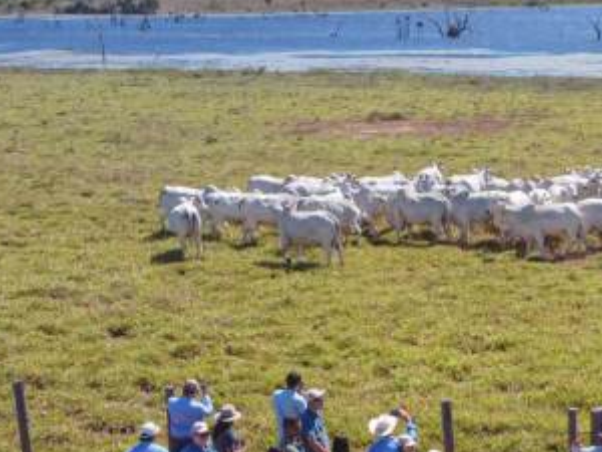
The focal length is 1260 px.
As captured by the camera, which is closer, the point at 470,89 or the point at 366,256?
the point at 366,256

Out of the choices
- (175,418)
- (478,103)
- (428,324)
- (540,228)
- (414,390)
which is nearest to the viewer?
(175,418)

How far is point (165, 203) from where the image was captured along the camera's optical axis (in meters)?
32.1

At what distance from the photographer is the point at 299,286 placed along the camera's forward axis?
26372mm

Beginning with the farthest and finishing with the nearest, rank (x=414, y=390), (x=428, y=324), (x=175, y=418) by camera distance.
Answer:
(x=428, y=324) > (x=414, y=390) > (x=175, y=418)

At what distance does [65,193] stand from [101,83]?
42523 millimetres

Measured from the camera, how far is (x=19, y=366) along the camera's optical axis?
21.7 m

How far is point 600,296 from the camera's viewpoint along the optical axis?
24574 millimetres

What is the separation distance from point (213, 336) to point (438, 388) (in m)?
5.01

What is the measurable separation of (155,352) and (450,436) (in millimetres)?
7723

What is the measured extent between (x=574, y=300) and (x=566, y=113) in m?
34.8

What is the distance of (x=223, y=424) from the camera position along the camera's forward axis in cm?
1507

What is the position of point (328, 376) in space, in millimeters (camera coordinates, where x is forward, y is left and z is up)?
(20059, -428, -2390)

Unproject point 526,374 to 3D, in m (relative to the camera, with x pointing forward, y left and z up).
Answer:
(19.76, -3.59, -2.36)

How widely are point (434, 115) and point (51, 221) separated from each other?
27.2 m

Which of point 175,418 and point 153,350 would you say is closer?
point 175,418

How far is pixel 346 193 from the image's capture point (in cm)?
3238

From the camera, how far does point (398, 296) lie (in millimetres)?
25147

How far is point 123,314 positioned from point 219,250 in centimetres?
613

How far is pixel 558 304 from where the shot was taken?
24150mm

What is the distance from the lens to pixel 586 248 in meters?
29.6

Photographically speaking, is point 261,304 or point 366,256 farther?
point 366,256

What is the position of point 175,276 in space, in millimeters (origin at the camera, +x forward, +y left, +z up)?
(27663, 2630, -1094)
